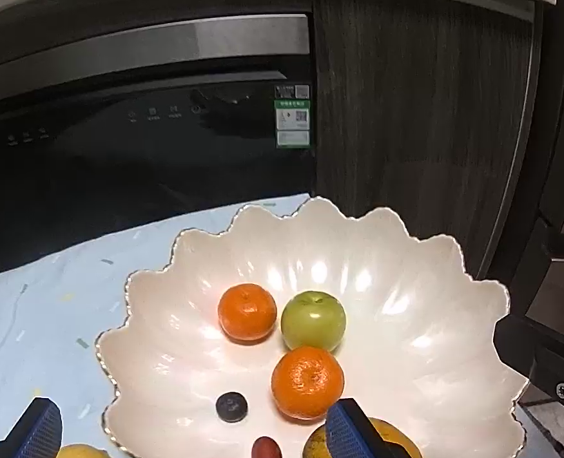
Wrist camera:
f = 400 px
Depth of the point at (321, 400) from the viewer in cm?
22.6

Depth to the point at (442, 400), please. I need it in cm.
24.5

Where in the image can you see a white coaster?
not in view

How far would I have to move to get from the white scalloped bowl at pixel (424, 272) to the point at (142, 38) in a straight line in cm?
39.1

